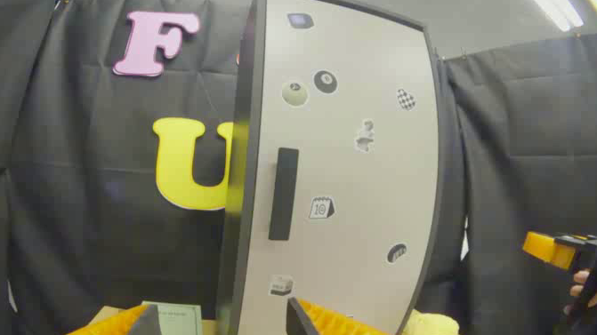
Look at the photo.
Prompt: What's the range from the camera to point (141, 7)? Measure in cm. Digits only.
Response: 85.3

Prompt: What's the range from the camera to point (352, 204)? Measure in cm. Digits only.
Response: 45.6

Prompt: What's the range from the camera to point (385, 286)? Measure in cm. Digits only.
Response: 48.9

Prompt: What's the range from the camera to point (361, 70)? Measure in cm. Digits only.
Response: 47.2

